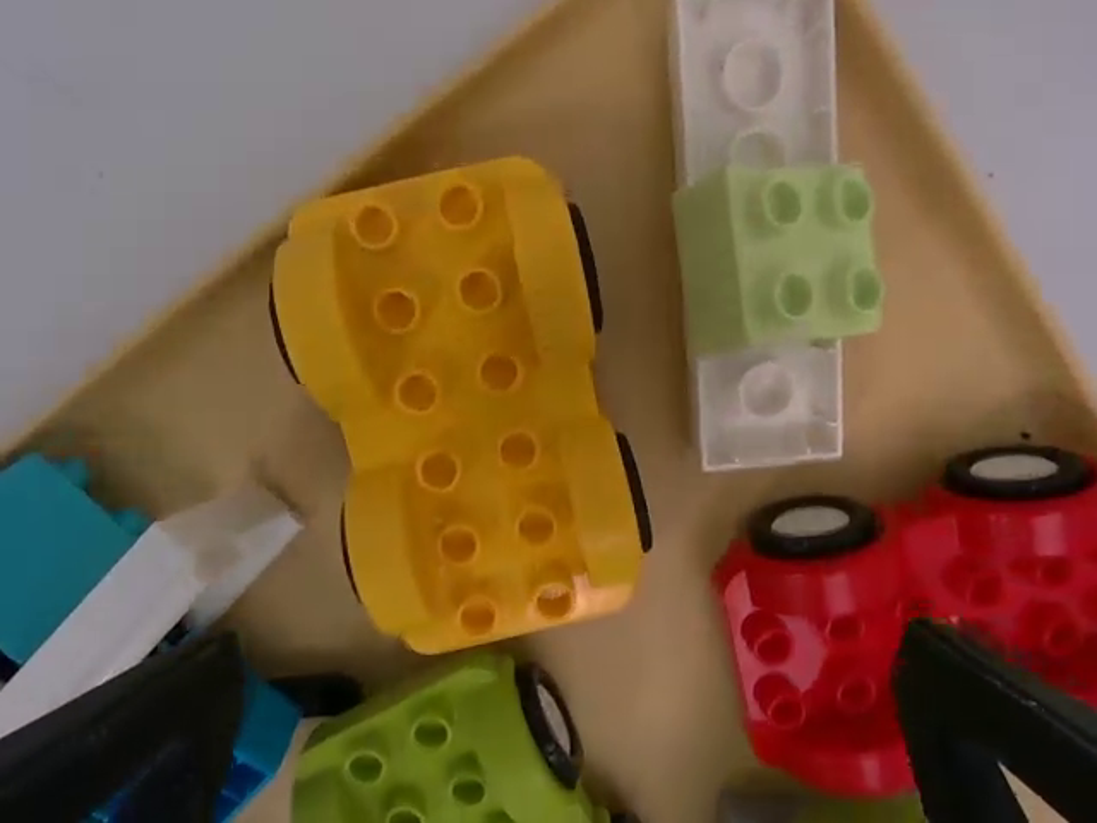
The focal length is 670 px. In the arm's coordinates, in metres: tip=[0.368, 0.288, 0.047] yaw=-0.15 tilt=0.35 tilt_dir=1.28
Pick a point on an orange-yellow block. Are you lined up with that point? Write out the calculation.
Orange-yellow block: pixel (432, 300)
Spot straight below the gripper: (555, 561)
Gap right in the picture ≈ -0.023 m
Gap up in the picture ≈ 0.053 m
Picture right, in the arm's axes = (cos(yaw), sin(yaw)) = (cos(-0.15), sin(-0.15)) = (0.989, -0.149)
Picture up, in the arm's axes = (-sin(yaw), cos(yaw)) = (0.149, 0.989)
Move = gap right · picture right + gap up · picture up = -0.023 · (0.989, -0.149) + 0.053 · (0.149, 0.989) = (-0.015, 0.056) m
Goal = tip + move = (0.368, 0.288) + (-0.015, 0.056) = (0.353, 0.344) m
Distance to move = √((-0.015)² + 0.056²) = 0.058 m
Lined up (within 0.02 m)? 0.058 ≥ 0.02, so no
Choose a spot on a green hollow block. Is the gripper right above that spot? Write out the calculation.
Green hollow block: pixel (775, 240)
Spot straight below the gripper: (555, 561)
Gap right in the picture ≈ 0.042 m
Gap up in the picture ≈ 0.064 m
Picture right, in the arm's axes = (cos(yaw), sin(yaw)) = (cos(-0.15), sin(-0.15)) = (0.989, -0.149)
Picture up, in the arm's axes = (-sin(yaw), cos(yaw)) = (0.149, 0.989)
Move = gap right · picture right + gap up · picture up = 0.042 · (0.989, -0.149) + 0.064 · (0.149, 0.989) = (0.051, 0.057) m
Goal = tip + move = (0.368, 0.288) + (0.051, 0.057) = (0.419, 0.345) m
Distance to move = √(0.051² + 0.057²) = 0.076 m
Lined up (within 0.02 m)? 0.076 ≥ 0.02, so no
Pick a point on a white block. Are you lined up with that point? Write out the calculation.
White block: pixel (196, 558)
Spot straight below the gripper: (555, 561)
Gap right in the picture ≈ -0.068 m
Gap up in the picture ≈ 0.005 m
Picture right, in the arm's axes = (cos(yaw), sin(yaw)) = (cos(-0.15), sin(-0.15)) = (0.989, -0.149)
Picture up, in the arm's axes = (-sin(yaw), cos(yaw)) = (0.149, 0.989)
Move = gap right · picture right + gap up · picture up = -0.068 · (0.989, -0.149) + 0.005 · (0.149, 0.989) = (-0.067, 0.015) m
Goal = tip + move = (0.368, 0.288) + (-0.067, 0.015) = (0.301, 0.303) m
Distance to move = √((-0.067)² + 0.015²) = 0.069 m
Lined up (within 0.02 m)? 0.069 ≥ 0.02, so no
